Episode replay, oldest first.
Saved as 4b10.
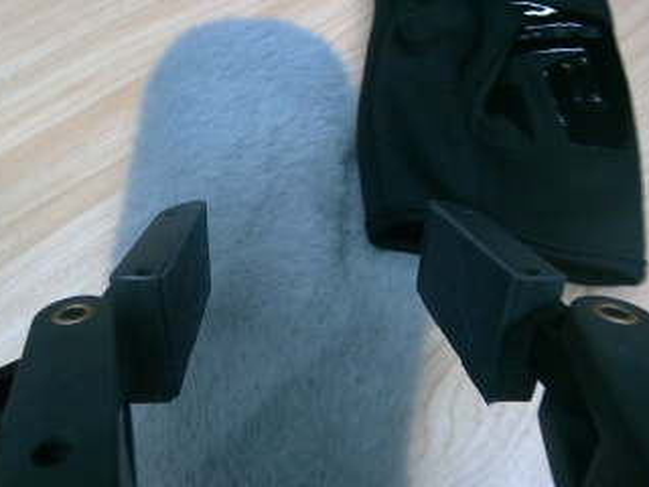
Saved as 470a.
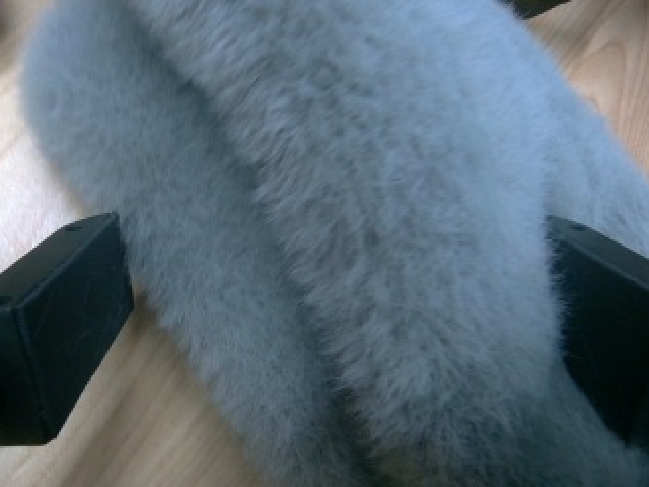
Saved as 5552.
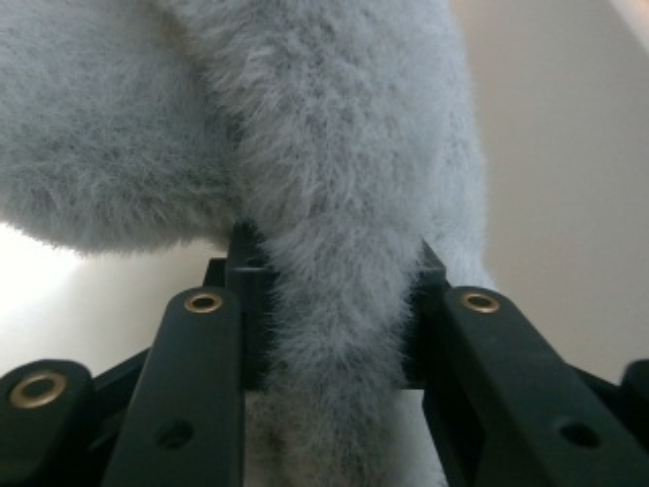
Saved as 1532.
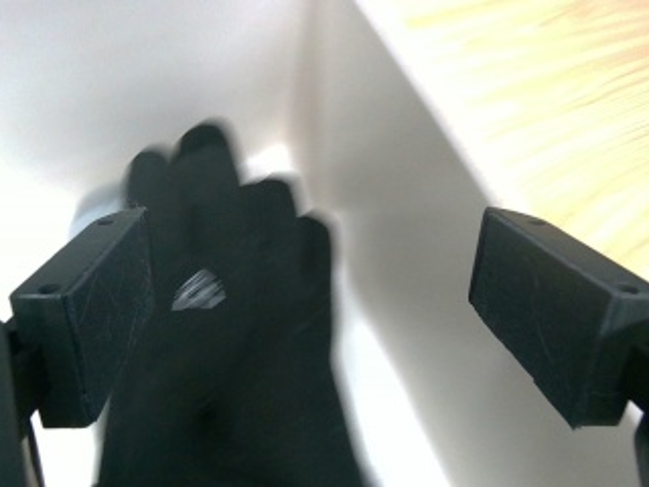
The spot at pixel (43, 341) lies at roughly 6.5 centimeters from the camera.
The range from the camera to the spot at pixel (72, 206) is 23.7 centimeters.
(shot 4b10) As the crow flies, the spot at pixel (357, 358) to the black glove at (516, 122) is 10.2 centimeters.
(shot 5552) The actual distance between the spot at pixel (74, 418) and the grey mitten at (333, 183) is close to 5.6 centimeters.
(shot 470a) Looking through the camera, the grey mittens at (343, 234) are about 8.2 centimeters away.
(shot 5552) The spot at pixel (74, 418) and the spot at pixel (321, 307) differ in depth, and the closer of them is the spot at pixel (74, 418).
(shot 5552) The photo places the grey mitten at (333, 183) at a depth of 8.3 centimeters.
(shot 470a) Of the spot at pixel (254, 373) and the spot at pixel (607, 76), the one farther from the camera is the spot at pixel (607, 76).
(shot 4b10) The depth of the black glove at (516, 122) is 16.5 centimeters.
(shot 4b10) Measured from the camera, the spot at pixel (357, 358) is 14.5 centimeters away.
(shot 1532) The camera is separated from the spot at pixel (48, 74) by 17.8 centimeters.
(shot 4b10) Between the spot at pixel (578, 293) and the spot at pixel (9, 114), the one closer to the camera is the spot at pixel (578, 293).
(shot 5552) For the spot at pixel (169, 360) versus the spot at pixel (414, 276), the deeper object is the spot at pixel (414, 276).
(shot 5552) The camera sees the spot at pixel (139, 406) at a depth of 5.2 centimeters.
